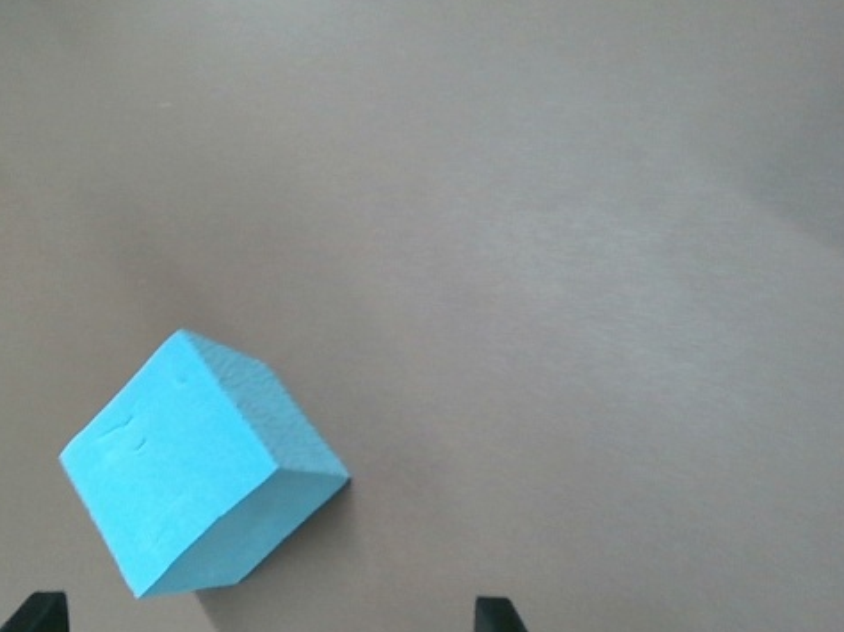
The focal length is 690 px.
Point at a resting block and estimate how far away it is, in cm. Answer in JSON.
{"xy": [202, 465], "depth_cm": 21.4}
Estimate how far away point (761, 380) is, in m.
0.212
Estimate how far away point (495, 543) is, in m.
0.232
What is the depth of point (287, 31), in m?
0.313
